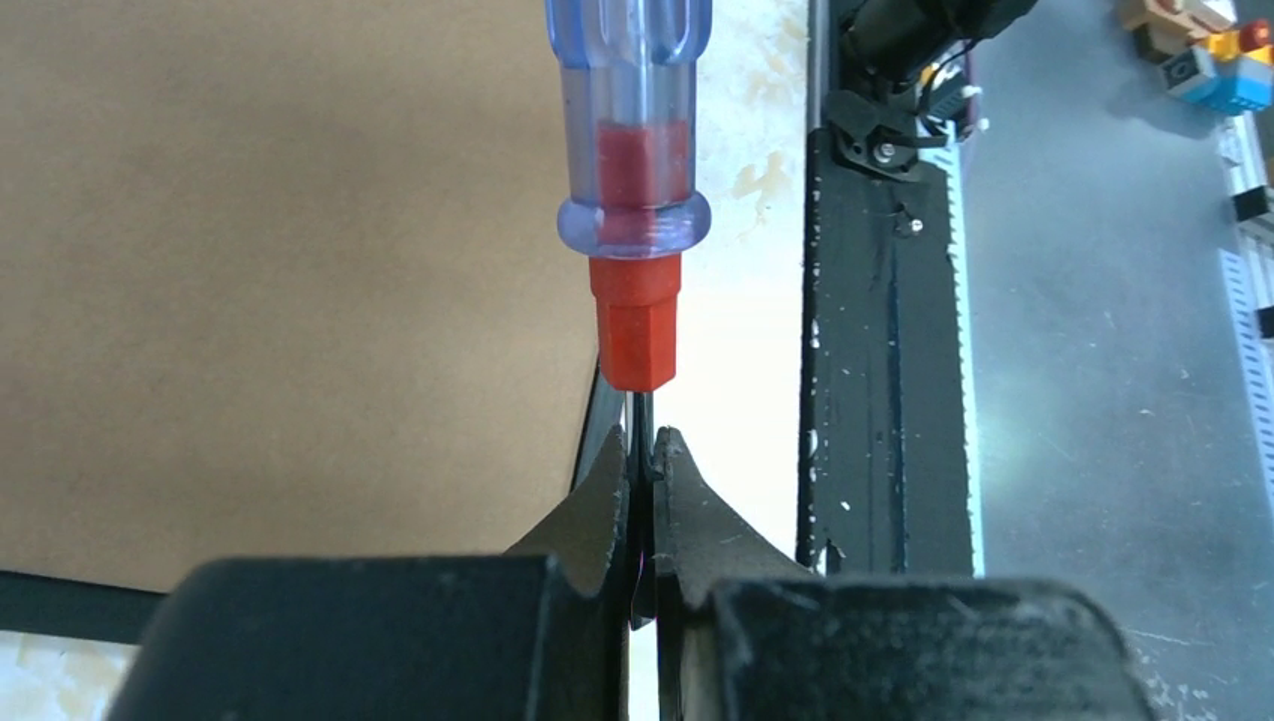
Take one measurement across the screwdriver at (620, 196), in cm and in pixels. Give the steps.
Physical size: about 1.7 cm
Opposite edges: (570, 196), (702, 196)
Size in pixels = 702 - 570 = 132 px
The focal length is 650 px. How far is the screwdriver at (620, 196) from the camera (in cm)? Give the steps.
Depth = focal length * physical size / size in pixels = 650 * 1.7 / 132 = 8.4 cm
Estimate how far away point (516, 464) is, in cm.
28.5
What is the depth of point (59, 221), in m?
0.235
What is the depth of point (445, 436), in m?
0.274
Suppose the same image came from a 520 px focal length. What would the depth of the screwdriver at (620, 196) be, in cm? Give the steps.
Depth = focal length * physical size / size in pixels = 520 * 1.7 / 132 = 6.7 cm
